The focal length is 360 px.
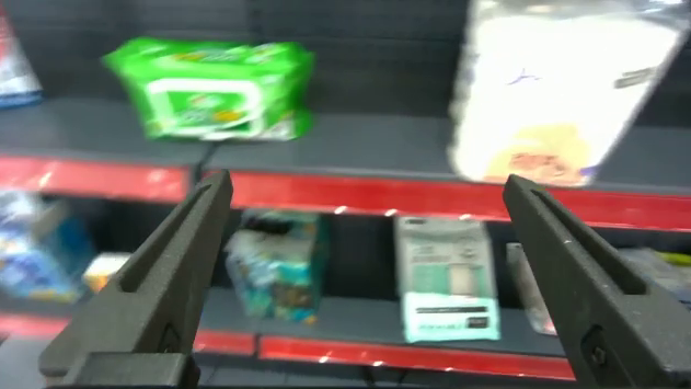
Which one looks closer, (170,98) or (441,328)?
(170,98)

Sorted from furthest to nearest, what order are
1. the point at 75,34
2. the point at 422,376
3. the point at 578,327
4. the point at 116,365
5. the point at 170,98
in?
the point at 422,376
the point at 75,34
the point at 170,98
the point at 578,327
the point at 116,365

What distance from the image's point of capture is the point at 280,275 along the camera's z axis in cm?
57.4

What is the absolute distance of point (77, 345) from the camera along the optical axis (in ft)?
0.220

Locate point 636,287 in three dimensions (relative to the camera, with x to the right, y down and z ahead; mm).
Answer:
(67, 21, 82)

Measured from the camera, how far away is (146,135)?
440 millimetres

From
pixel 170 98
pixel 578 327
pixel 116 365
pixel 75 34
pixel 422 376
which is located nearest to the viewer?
pixel 116 365

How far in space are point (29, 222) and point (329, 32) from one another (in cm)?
57.9

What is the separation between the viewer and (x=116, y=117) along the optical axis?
46.8cm

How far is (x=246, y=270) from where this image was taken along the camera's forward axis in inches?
22.50

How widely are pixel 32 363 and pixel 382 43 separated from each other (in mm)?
1138

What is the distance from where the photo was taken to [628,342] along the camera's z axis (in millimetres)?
71

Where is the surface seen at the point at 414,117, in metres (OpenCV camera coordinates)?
(0.094, -0.104, 0.491)

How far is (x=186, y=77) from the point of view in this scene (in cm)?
37.8

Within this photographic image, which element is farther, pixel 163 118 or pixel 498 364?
pixel 498 364

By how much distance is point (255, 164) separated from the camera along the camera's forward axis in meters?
0.406

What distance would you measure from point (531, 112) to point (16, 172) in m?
0.562

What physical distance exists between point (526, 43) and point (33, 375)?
1.238 m

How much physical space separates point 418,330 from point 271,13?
587mm

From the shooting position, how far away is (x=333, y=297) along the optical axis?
71.6 centimetres

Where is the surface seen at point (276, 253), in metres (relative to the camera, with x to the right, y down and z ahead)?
(-0.109, 0.093, 0.559)

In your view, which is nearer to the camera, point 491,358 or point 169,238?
point 169,238

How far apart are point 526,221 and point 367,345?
0.590m
